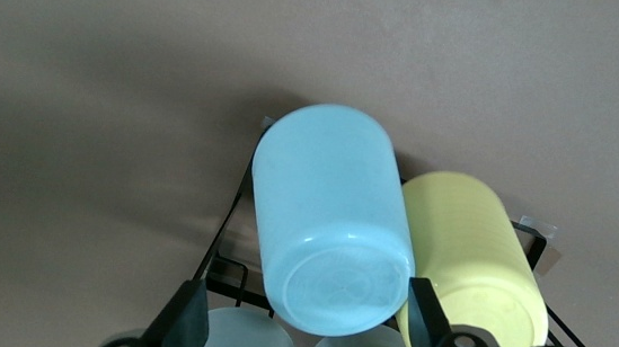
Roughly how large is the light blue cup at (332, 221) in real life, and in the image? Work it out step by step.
Actual span ~ 10.6 cm
Endpoints: (318, 105), (346, 334)
Span in pixels = sqrt((346 - 318)**2 + (334 - 105)**2) = 231 px
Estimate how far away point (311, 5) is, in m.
0.296
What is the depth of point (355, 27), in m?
0.300
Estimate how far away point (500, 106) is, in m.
0.316
